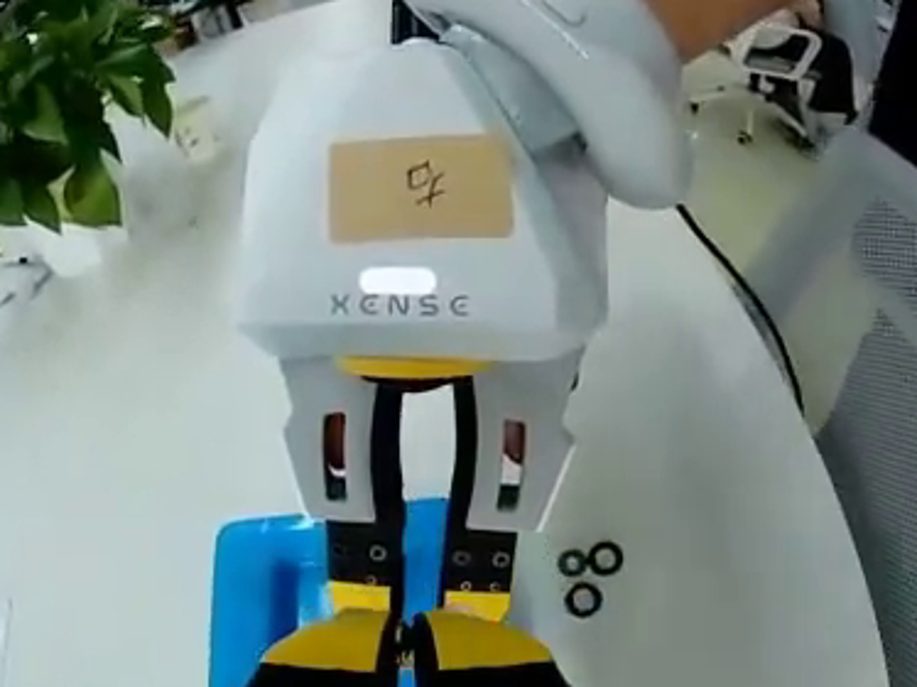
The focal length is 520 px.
Input: If you stood in front of the camera facing into its lens, which hand would be on the side of the potted plant: right or left?
Output: Right.
Input: To centre the potted plant, which direction would be counterproductive to pan, right or left?
Output: Right.
